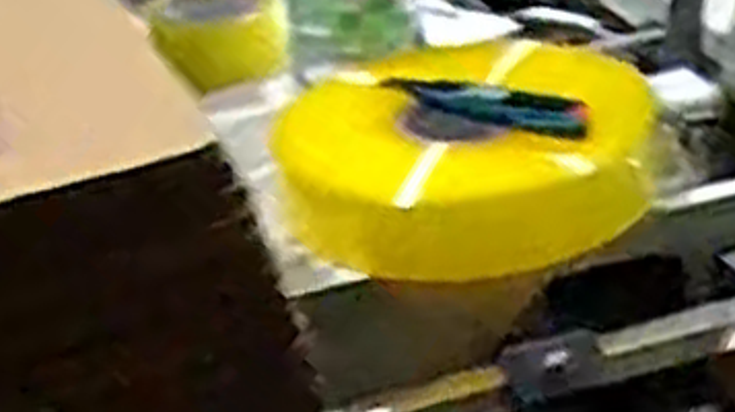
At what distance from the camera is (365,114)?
0.881 metres

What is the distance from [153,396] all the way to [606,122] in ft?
1.439

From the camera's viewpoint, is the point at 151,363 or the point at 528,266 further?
the point at 528,266

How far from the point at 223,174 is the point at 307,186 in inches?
17.32

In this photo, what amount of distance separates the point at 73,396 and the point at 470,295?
15.30 inches

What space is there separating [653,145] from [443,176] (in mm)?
126

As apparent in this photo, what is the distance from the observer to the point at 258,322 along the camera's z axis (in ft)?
1.522

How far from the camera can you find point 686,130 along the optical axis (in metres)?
0.986

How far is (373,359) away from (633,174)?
0.603 feet

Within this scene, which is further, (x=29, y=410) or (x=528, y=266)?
(x=528, y=266)

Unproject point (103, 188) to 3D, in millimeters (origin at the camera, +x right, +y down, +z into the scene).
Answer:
(-75, -5, 413)

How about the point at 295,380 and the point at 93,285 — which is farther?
the point at 295,380

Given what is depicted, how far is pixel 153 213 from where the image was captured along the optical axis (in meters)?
0.423

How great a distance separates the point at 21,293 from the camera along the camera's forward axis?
419 millimetres

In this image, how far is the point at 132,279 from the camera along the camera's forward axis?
0.432m

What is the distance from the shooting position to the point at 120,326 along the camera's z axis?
0.440m

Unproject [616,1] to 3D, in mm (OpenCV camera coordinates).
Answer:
(213, -175, 1206)

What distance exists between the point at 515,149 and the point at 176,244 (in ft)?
1.438

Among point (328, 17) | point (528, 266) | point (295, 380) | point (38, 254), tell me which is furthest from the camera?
point (328, 17)

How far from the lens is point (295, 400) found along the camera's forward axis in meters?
0.486

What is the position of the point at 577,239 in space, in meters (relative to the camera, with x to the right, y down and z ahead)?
(0.121, 0.020, 0.818)

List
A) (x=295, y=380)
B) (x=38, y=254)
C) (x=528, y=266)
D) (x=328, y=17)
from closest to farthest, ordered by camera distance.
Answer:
(x=38, y=254) → (x=295, y=380) → (x=528, y=266) → (x=328, y=17)

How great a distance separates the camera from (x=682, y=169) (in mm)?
996
